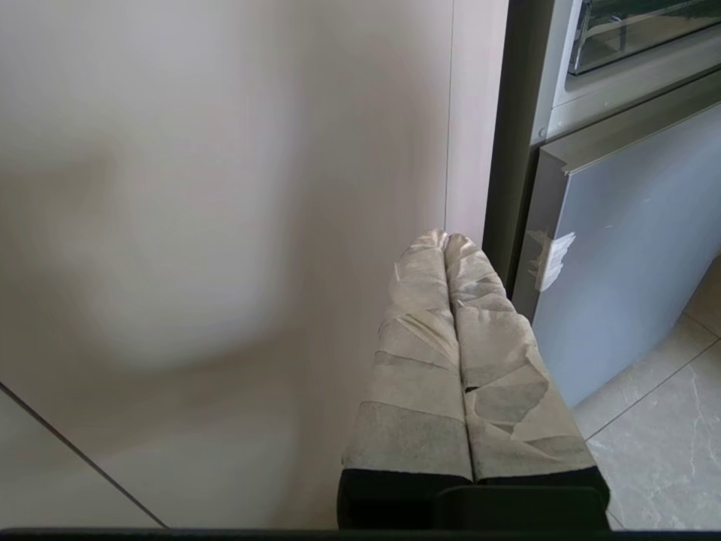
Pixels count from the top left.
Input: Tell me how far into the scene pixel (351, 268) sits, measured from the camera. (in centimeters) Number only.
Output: 55.3
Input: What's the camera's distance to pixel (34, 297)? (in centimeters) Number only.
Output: 38.8
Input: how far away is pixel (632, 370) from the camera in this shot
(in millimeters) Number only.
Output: 1209
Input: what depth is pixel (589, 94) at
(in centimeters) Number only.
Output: 56.4
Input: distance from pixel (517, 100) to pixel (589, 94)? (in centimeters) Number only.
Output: 10.2
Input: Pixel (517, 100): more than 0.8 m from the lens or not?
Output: No
